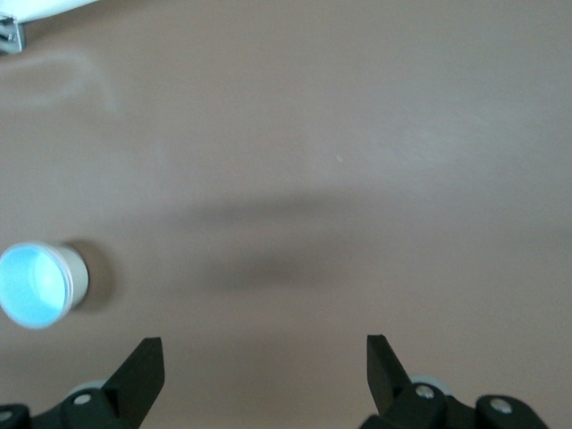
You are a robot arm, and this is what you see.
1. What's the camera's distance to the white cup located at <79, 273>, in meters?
It's about 0.530m away.
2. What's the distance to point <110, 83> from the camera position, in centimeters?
Looks like 49.7cm.
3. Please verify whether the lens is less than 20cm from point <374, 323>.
nope
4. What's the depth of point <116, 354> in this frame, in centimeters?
About 55.0cm.
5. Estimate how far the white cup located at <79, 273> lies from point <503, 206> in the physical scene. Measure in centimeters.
About 60.1cm, straight-line.
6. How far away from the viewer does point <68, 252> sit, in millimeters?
526mm.
